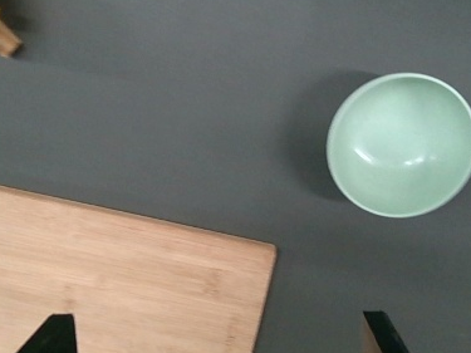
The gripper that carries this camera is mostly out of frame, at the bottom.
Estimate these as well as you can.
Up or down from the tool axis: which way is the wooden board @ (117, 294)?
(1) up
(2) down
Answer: (2) down
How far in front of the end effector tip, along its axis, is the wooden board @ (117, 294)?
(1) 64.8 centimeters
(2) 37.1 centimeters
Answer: (2) 37.1 centimeters
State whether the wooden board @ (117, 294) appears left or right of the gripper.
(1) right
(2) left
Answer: (2) left
